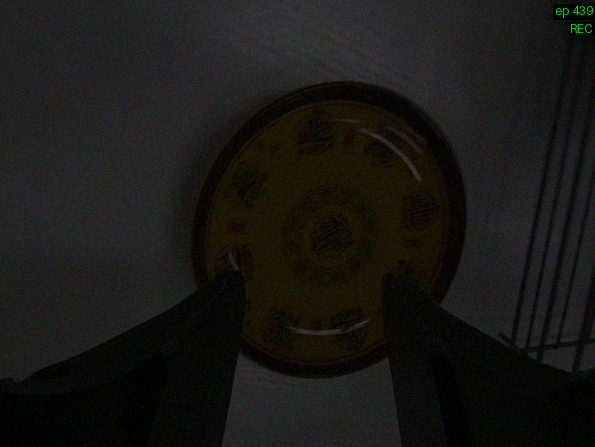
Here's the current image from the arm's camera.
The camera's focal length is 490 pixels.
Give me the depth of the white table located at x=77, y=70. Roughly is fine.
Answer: 20 cm.
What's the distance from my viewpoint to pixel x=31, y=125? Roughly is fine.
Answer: 20 cm.
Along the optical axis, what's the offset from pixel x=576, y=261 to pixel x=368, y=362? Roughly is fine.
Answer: -6 cm.
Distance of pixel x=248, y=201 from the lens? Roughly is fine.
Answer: 23 cm.
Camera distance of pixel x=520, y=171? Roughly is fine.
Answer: 29 cm.
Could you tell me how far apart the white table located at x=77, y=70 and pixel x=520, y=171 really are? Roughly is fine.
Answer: 25 cm.
